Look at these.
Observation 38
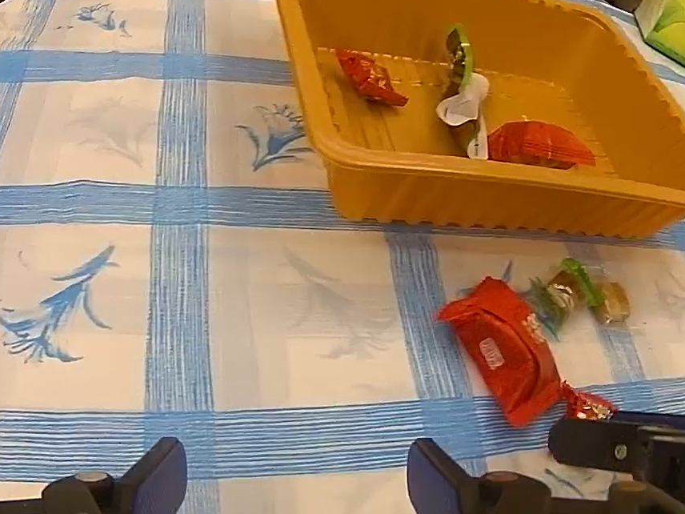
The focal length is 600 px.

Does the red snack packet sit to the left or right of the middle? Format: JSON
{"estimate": "right"}

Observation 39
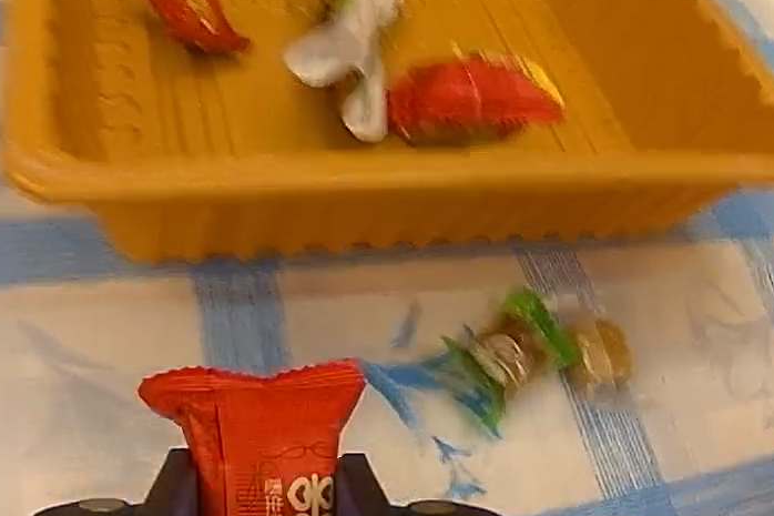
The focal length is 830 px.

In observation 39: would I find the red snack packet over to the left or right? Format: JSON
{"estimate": "left"}

